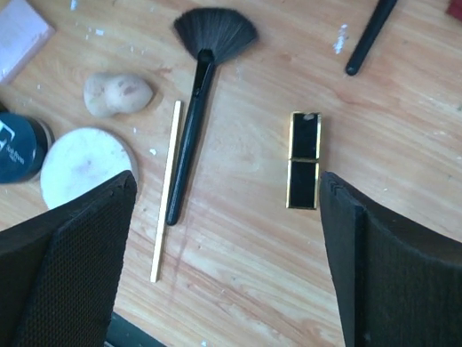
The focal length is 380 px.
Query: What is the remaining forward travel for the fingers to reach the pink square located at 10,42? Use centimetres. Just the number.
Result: 21.6
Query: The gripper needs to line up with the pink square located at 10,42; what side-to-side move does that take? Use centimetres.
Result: left by 21.7
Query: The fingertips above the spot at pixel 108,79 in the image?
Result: no
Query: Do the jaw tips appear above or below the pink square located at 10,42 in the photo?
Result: below
